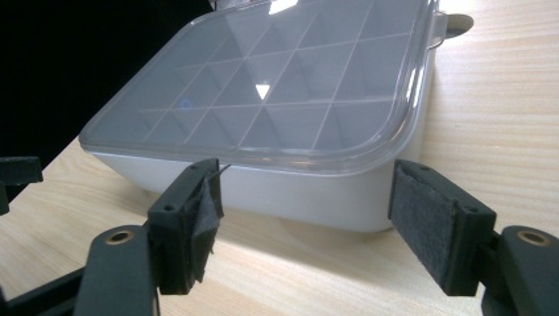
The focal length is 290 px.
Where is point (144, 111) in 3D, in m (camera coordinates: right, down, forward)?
(-0.143, -0.049, 0.303)

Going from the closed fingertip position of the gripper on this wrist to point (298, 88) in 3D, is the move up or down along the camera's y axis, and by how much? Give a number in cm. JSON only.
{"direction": "up", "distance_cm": 6.3}

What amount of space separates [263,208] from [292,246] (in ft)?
0.120

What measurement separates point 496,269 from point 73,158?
1.772 ft

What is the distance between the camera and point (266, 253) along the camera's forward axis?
0.222 meters

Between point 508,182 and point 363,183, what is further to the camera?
point 508,182

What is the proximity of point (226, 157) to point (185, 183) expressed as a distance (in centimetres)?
10.1

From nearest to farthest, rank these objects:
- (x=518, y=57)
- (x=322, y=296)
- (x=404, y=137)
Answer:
(x=404, y=137) → (x=322, y=296) → (x=518, y=57)

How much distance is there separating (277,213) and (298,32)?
0.189 metres

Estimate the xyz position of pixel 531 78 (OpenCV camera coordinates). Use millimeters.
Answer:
(205, -65, 231)

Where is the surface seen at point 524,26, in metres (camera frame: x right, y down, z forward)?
(0.231, -0.124, 0.269)

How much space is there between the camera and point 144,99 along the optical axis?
1.034 ft

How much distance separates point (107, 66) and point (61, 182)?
723mm

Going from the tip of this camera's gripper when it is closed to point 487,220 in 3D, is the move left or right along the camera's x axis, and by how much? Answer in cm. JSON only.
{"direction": "right", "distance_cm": 4.0}

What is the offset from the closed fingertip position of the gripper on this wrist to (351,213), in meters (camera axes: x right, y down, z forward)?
(0.037, 0.029, 0.068)

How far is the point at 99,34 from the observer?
958 mm

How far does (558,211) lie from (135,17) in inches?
49.91

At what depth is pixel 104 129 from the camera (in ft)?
0.923

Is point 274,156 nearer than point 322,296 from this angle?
Yes

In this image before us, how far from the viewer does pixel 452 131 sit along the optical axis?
0.748 ft

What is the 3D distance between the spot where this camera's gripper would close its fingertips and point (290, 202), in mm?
87

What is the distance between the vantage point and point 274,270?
21.1 centimetres

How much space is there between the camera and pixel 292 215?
0.709 ft

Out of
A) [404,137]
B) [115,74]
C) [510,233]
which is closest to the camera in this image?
[510,233]

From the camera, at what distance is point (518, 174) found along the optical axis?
18.9cm

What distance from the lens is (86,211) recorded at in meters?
0.348

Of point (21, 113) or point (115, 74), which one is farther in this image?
point (115, 74)
